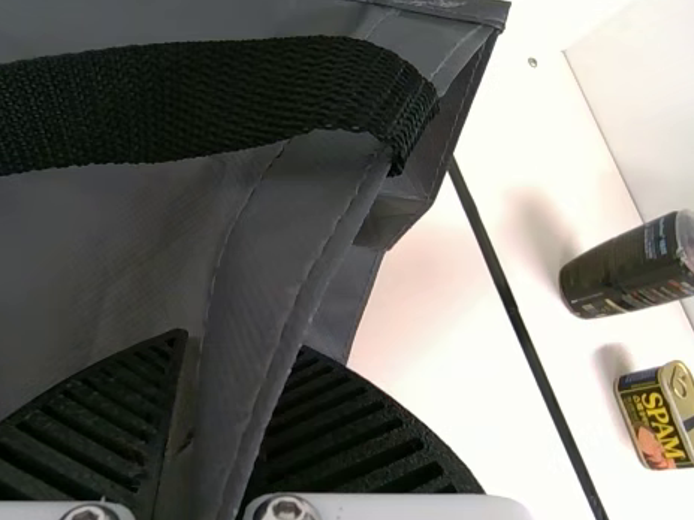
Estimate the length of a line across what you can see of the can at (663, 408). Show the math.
Actual size: about 9.2 cm
Edge pixels: (648, 369), (686, 466)
Size in pixels = sqrt((686 - 648)^2 + (466 - 369)^2) = 104 px
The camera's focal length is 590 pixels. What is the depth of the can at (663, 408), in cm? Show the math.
Distance = focal length * actual size / size in pixels = 590 * 9.2 / 104 = 52.2 cm
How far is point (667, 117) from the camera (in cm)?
67.0
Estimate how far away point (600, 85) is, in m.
0.72
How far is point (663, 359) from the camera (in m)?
0.64
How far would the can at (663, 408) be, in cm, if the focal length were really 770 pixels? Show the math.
Distance = focal length * actual size / size in pixels = 770 * 9.2 / 104 = 68.1 cm
